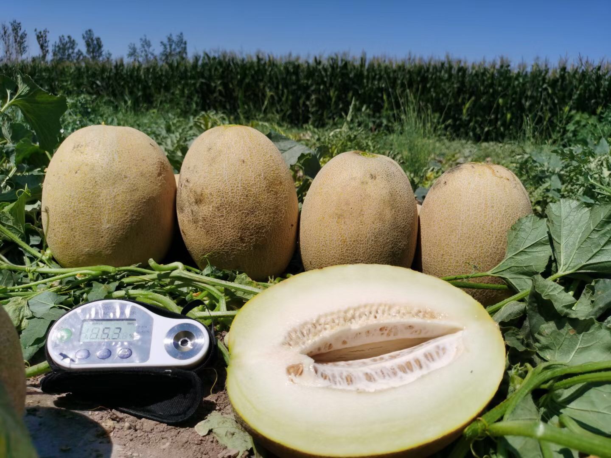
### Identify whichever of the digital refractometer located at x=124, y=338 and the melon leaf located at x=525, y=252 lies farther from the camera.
When the digital refractometer located at x=124, y=338 and the melon leaf located at x=525, y=252 are compared by camera distance, the farther is the melon leaf.

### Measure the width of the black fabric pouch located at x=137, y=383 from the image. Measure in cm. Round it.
To grasp the black fabric pouch located at x=137, y=383, the gripper must open about 9 cm.

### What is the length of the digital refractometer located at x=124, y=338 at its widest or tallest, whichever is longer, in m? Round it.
In the real world, the longest dimension of the digital refractometer located at x=124, y=338 is about 0.12 m.

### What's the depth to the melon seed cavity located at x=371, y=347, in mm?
The camera is separated from the melon seed cavity located at x=371, y=347 by 519 mm.

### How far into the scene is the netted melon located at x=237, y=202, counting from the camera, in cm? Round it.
The camera sees the netted melon located at x=237, y=202 at a depth of 64 cm.

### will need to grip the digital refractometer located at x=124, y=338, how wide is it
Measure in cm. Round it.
Edge to edge, the digital refractometer located at x=124, y=338 spans 5 cm.

